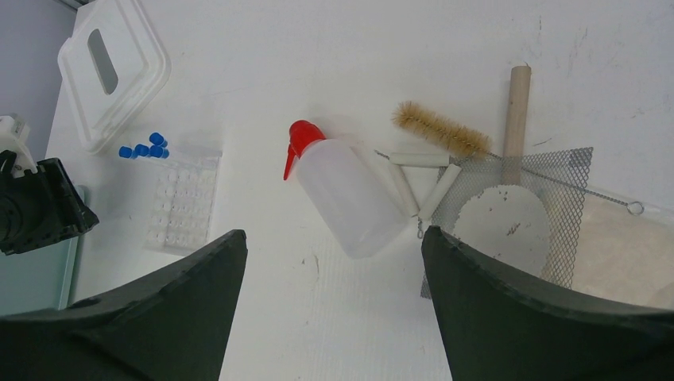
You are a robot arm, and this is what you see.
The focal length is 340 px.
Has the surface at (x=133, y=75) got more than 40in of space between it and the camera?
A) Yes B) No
B
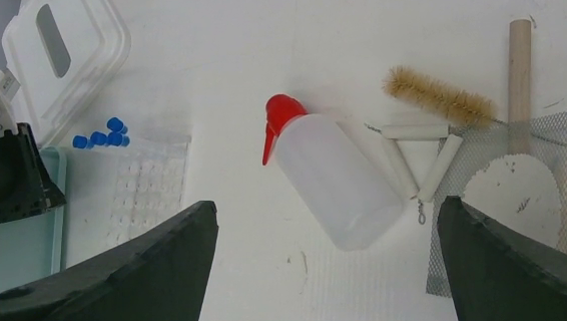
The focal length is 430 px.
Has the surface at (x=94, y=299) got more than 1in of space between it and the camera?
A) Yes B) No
A
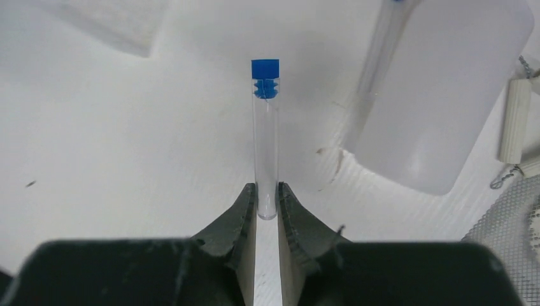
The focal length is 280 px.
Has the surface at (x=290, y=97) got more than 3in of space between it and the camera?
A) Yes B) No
A
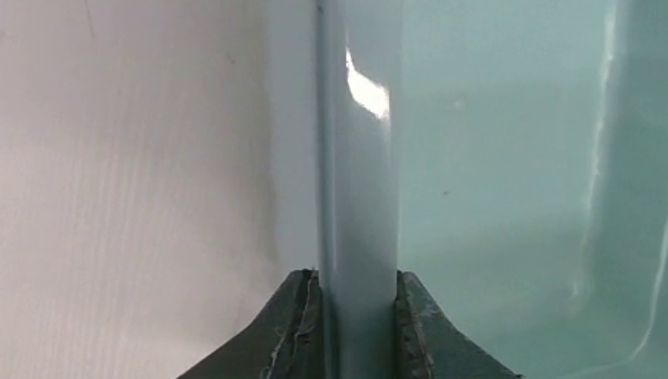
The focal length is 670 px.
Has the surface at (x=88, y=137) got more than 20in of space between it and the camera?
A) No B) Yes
A
